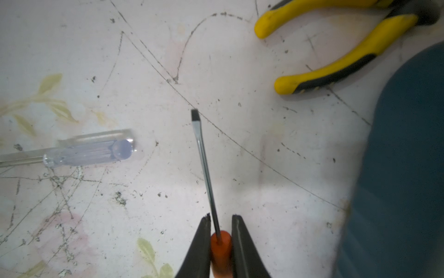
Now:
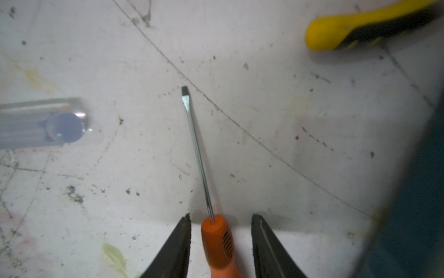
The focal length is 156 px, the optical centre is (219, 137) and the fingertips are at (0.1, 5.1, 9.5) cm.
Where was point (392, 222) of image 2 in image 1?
[355, 211]
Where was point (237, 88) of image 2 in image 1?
[234, 118]
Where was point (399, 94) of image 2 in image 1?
[344, 118]
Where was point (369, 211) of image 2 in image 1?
[340, 204]
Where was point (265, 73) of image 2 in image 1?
[252, 108]
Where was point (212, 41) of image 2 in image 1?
[217, 90]
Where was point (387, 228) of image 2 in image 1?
[353, 216]
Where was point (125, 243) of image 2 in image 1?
[155, 237]
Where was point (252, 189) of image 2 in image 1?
[250, 190]
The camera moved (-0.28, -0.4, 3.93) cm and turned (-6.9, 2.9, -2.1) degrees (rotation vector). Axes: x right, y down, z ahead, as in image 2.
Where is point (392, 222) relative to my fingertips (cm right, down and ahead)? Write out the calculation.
In image 1: (355, 211)
Lens distortion: small
With the camera's turn undone = (355, 211) rotated by (6.9, -2.9, 2.1) degrees = (334, 191)
Disparity in x = 334 - 392 = -58 px
Pixels from centre = 334 - 219 = 115 px
Depth = (focal length × move right - pixels from centre × move ahead) / disparity = (156 × (-0.28) - 115 × 3.93) / (-58) = (-43.68 - 451.95) / (-58) = -495.63 / (-58) = 8.5 cm
Right of the camera ≈ 9.4 cm
Down from the camera ≈ 4.4 cm
Offset = (right, down, depth) - fingertips = (9.4, 4.4, 8.5) - (0.1, 5.1, 9.5) = (9.3, -0.7, -1.0) cm
Between the fingers? no
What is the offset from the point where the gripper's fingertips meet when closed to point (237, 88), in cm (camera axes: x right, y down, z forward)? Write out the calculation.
In image 1: (234, 118)
Lens distortion: small
With the camera's turn undone = (234, 118) rotated by (6.9, -2.9, 2.1) degrees = (227, 99)
Disparity in y = 99 - 88 = 11 px
Pixels from centre = 99 - 137 = -38 px
Depth = (focal length × move down - pixels from centre × move ahead) / disparity = (156 × (-0.4) - (-38) × 3.93) / 11 = (-62.4 - (-149.34)) / 11 = 86.94 / 11 = 7.9 cm
Right of the camera ≈ 0.9 cm
Down from the camera ≈ -2.3 cm
Offset = (right, down, depth) - fingertips = (0.9, -2.3, 7.9) - (0.1, 5.1, 9.5) = (0.8, -7.4, -1.6) cm
Between the fingers? no
